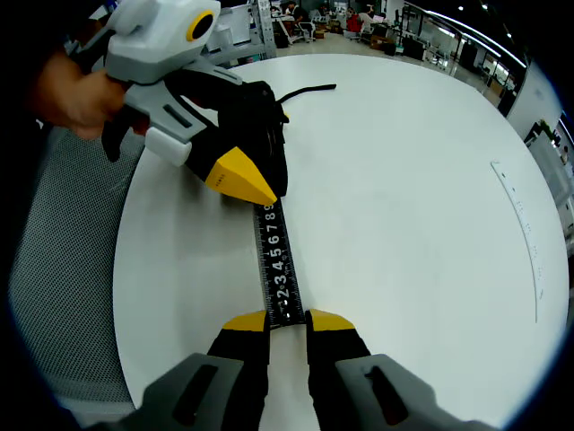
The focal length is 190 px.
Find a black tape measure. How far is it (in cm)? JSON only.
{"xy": [285, 312], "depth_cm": 11.0}
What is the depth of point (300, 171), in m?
0.174
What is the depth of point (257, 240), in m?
0.140
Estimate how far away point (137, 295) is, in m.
0.134
